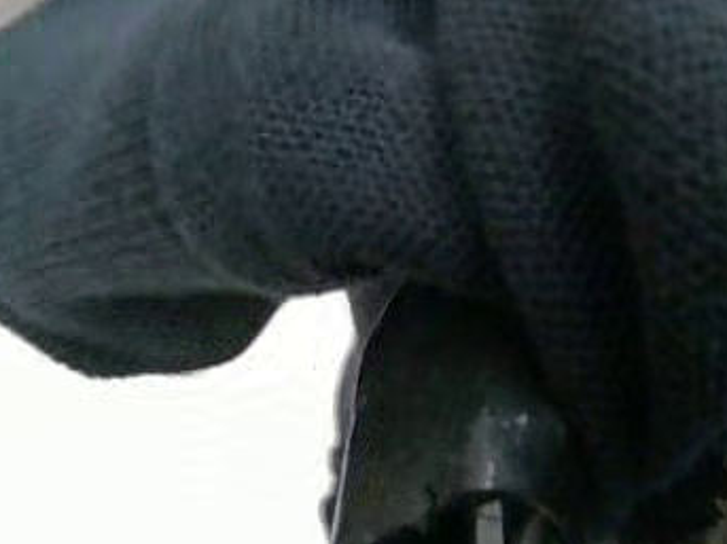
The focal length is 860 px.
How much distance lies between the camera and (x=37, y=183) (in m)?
0.089

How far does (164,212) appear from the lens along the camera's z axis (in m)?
0.072

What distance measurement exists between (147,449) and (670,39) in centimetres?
89.7

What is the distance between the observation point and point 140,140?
0.073m

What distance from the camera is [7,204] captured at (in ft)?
0.311

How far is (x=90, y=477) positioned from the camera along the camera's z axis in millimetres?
888

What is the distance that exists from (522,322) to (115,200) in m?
0.040

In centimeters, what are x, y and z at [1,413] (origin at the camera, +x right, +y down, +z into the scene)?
(-37.5, 14.5, 94.3)

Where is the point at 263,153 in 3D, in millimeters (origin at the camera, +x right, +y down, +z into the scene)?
(-7, -8, 58)

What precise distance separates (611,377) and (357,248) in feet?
0.064

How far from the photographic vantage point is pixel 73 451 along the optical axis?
2.973 ft

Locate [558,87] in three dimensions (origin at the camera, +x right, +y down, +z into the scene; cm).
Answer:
(1.3, -1.2, 5.4)

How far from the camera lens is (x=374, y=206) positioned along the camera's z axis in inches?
2.23

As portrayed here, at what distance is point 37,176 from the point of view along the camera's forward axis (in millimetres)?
89

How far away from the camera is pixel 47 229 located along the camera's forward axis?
0.089m
